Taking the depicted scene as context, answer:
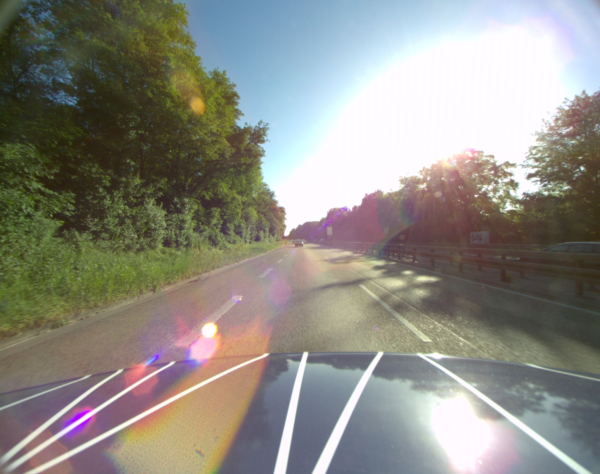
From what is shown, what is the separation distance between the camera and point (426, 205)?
35620mm

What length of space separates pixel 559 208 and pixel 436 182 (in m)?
14.6

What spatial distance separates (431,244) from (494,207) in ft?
30.2

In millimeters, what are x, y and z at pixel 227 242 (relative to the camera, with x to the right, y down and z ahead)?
(-8130, 707, 25261)

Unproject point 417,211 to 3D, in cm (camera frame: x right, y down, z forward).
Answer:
(1959, -418, 3627)

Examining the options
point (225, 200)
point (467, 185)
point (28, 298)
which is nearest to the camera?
point (28, 298)

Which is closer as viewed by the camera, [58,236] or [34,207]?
[34,207]

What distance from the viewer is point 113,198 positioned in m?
10.7

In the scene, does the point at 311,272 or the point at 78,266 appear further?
the point at 311,272

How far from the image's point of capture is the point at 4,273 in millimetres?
5723

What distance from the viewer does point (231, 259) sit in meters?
15.9

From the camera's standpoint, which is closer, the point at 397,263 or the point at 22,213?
the point at 22,213

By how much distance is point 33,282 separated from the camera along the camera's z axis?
222 inches

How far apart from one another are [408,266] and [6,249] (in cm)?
1524

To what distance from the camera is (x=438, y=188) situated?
30.2 meters

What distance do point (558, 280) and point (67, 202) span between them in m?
16.2

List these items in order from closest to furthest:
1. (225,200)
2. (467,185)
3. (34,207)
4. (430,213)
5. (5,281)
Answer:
(5,281) → (34,207) → (225,200) → (467,185) → (430,213)

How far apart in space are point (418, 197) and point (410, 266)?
98.7 feet

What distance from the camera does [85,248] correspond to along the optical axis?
30.5ft

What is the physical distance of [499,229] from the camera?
31288 mm

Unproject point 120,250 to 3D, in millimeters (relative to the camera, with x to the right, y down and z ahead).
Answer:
(-8690, 646, 10976)

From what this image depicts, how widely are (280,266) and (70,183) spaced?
10196mm

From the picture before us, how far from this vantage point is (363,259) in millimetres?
16523
